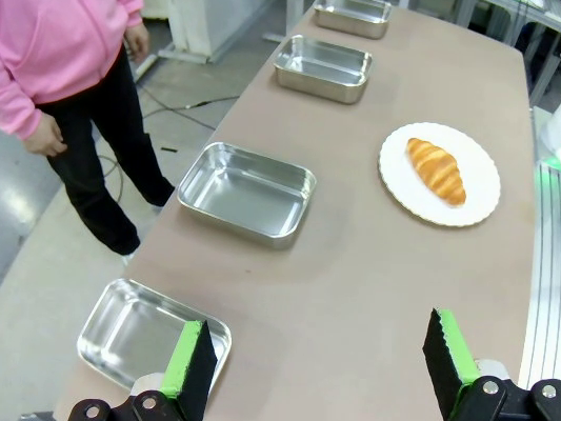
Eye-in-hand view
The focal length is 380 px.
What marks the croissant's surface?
The croissant has lighter curved stripes across its golden-brown surface.
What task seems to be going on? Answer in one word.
Sorting
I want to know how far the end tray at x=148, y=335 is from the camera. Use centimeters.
The depth is 47.4 cm.
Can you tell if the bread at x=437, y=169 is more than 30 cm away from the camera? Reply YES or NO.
YES
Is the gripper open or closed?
The gripper is open, with its two fingers spread wide apart.
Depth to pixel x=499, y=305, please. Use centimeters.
Approximately 50.1 cm.
